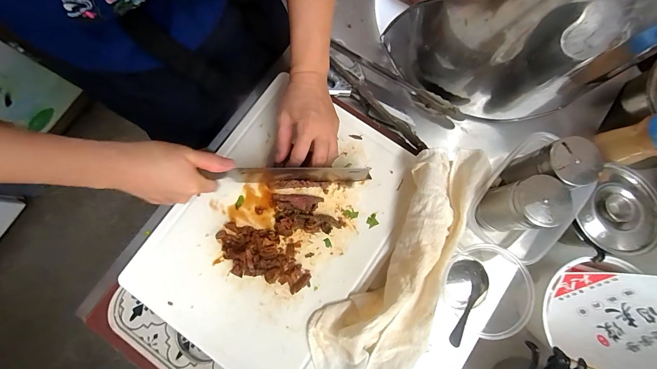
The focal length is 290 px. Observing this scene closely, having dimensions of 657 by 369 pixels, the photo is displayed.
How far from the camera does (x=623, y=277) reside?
1.329ft

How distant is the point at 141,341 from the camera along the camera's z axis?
421 mm

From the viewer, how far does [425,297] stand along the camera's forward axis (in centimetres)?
39.6

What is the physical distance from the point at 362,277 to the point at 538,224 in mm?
229

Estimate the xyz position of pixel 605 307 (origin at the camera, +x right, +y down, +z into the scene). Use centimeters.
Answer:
(40.6, 18.1, 43.2)

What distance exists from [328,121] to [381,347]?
315 mm

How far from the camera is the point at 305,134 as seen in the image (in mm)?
376

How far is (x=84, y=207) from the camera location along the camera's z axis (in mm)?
1301

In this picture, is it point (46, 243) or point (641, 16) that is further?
point (46, 243)

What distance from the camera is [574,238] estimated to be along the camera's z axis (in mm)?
449

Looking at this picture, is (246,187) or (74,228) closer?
(246,187)

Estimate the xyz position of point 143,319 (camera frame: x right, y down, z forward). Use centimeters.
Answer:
(-26.9, 19.6, 42.7)

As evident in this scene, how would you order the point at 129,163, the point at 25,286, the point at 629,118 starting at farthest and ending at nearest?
the point at 25,286, the point at 629,118, the point at 129,163

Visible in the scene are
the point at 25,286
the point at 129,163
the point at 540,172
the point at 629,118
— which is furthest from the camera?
the point at 25,286

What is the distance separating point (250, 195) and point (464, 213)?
30.6 cm

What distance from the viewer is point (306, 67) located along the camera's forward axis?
1.243 feet

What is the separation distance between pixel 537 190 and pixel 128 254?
570mm

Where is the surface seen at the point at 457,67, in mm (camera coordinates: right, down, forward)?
(210, -191, 480)

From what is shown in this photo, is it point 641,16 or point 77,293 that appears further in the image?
point 77,293

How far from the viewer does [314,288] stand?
41.7cm

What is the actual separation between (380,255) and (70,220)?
1.50m

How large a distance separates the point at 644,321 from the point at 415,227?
0.35 meters

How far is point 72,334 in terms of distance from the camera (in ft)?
3.87
